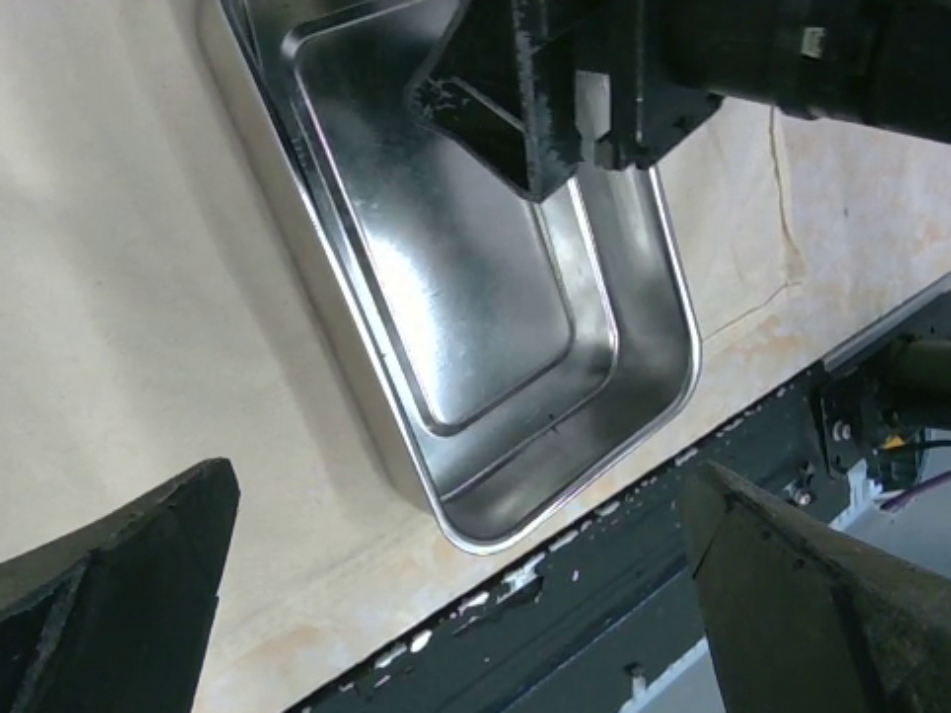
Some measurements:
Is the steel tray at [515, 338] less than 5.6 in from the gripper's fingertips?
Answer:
No
